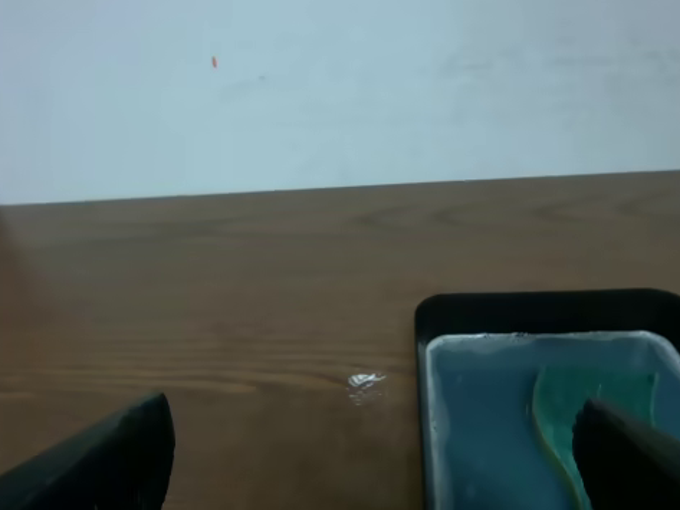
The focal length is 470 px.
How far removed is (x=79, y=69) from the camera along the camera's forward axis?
0.57 meters

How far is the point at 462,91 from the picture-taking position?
537mm

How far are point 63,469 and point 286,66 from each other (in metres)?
0.54

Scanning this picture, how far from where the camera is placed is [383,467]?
26.7cm

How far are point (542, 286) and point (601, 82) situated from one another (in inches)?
11.50

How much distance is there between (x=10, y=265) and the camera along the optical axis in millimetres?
528

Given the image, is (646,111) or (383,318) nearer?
(383,318)

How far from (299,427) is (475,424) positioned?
11.0 centimetres

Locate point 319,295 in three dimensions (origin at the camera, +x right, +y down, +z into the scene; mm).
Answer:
(-17, 36, 419)

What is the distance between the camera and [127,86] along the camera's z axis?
0.58 m

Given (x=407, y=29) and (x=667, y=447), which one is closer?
(x=667, y=447)

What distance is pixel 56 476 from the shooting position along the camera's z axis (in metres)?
0.07

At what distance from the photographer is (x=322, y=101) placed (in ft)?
1.84

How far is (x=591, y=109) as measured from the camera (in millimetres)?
538

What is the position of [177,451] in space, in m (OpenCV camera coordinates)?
(-0.099, 0.121, 0.294)

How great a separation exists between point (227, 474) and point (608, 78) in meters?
0.56

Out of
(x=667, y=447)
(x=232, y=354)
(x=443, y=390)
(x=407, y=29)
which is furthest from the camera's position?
(x=407, y=29)

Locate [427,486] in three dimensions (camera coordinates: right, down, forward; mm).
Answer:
(48, 125, 249)

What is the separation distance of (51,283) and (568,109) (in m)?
0.60

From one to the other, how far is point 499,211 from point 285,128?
279 mm

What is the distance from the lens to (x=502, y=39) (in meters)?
0.51

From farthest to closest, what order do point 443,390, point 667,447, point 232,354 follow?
point 232,354, point 443,390, point 667,447

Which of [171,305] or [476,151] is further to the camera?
[476,151]
